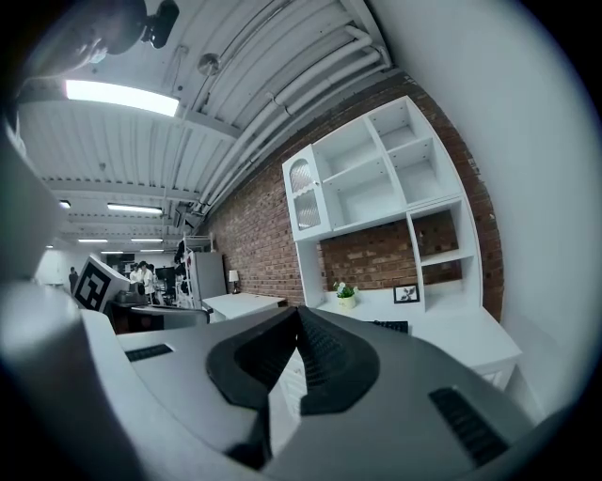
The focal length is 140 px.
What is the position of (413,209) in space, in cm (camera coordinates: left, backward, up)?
(-51.8, -55.2, 12.9)

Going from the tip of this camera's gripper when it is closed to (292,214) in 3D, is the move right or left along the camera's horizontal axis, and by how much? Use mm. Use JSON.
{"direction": "left", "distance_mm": 59}

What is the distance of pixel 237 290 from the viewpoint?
2064 millimetres

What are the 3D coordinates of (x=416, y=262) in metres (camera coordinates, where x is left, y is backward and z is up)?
(-0.592, -0.610, -0.132)

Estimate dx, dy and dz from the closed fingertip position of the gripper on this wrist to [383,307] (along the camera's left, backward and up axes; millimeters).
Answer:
(-495, -620, -369)

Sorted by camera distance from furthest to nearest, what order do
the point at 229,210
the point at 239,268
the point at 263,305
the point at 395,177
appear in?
the point at 229,210, the point at 239,268, the point at 263,305, the point at 395,177

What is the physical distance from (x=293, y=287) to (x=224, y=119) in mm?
2184

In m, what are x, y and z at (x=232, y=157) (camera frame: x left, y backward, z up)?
(0.886, -1.598, 1.034)

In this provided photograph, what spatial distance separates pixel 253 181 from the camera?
1.951 m

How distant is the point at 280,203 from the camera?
1.559 m

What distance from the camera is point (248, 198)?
2.010 m

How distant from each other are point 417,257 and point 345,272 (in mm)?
593

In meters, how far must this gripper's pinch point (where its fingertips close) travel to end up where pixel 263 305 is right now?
1.363

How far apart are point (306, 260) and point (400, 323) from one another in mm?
703

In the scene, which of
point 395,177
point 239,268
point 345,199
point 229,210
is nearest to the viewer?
point 395,177

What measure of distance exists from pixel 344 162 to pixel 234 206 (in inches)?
78.08

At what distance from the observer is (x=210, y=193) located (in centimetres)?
248.6

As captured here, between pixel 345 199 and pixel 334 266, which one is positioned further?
pixel 334 266

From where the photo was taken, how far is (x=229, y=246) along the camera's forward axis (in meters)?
2.387

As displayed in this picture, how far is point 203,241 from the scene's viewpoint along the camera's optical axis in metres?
3.094

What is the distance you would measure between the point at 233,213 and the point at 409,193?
2.434m

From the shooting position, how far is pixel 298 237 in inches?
38.05

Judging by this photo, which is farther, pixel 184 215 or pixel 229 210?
pixel 184 215

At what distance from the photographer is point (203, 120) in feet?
3.827

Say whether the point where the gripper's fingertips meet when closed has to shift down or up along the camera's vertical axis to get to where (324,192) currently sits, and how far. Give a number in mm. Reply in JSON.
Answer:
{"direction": "up", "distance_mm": 334}

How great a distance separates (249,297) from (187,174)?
2.495 metres
